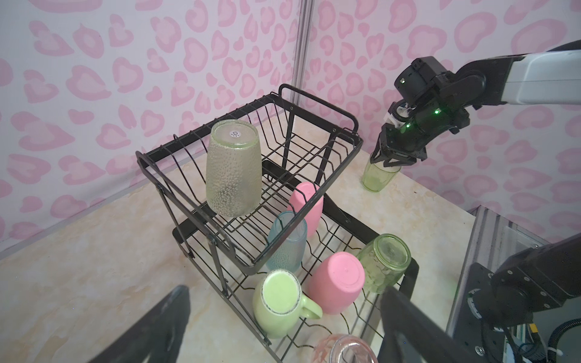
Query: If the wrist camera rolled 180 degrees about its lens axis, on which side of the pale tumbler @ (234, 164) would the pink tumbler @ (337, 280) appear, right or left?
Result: Left.
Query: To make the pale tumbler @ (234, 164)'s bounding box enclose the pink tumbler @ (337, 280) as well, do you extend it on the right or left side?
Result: Right.
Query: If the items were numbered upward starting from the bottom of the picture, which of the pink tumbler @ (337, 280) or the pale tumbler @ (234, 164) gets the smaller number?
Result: The pink tumbler.
